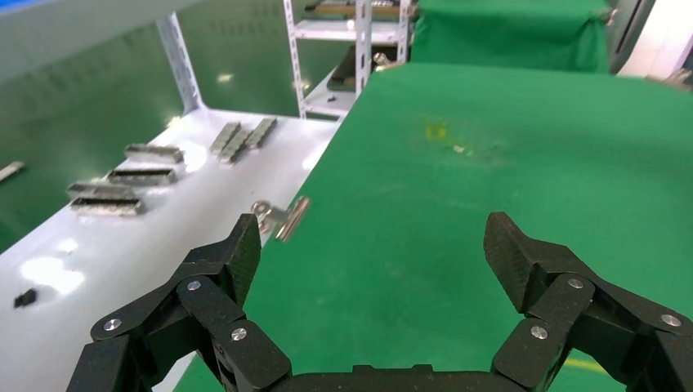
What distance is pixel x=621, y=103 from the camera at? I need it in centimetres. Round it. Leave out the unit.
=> 63
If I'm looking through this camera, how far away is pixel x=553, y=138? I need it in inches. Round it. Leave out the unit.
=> 22
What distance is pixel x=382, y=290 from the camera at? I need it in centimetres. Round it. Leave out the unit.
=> 35
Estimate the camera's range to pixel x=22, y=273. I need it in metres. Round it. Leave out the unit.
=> 0.53
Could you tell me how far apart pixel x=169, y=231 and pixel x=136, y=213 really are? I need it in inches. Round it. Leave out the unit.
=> 3
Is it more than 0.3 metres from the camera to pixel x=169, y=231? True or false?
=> true
